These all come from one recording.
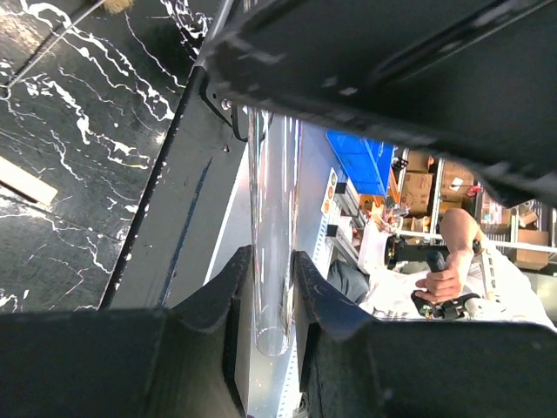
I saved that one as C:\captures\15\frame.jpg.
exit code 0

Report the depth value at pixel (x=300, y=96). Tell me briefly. Pixel (x=300, y=96) is at a depth of 0.067 m.
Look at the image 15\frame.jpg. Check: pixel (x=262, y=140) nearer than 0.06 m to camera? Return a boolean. False
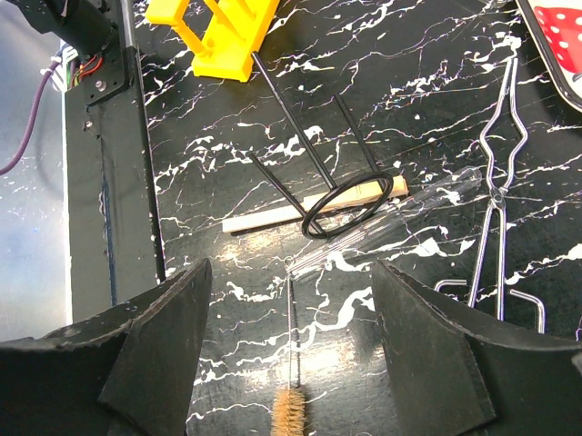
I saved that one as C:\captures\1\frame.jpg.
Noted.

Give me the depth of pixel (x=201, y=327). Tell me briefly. From the lens, pixel (x=201, y=327) is about 0.131 m away.
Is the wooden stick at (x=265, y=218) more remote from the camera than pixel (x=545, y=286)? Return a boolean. True
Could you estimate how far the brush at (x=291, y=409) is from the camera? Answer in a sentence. Seen from the camera, the brush at (x=291, y=409) lies at a depth of 0.280 m.
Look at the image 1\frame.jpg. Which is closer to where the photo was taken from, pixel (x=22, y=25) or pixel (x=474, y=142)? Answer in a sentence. Comparing how far pixel (x=22, y=25) and pixel (x=474, y=142) are from the camera, the nearer is pixel (x=474, y=142).
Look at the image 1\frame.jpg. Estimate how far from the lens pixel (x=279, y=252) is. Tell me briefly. Pixel (x=279, y=252) appears at a camera distance of 0.336 m.
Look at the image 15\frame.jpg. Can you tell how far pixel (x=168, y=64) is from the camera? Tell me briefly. The image puts pixel (x=168, y=64) at a depth of 0.341 m.
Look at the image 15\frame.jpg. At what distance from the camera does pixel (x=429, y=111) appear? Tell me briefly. Pixel (x=429, y=111) lies at roughly 0.062 m from the camera.
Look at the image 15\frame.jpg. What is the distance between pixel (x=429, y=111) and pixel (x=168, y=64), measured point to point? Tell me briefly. The estimated distance from pixel (x=168, y=64) to pixel (x=429, y=111) is 0.339 m.
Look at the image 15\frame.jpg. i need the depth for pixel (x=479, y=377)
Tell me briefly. The distance from the camera to pixel (x=479, y=377) is 0.031 m.
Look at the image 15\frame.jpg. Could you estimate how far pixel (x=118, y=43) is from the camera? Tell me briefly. In camera coordinates, pixel (x=118, y=43) has a depth of 0.291 m.
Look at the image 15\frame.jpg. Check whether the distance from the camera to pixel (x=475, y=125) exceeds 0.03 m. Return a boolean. True
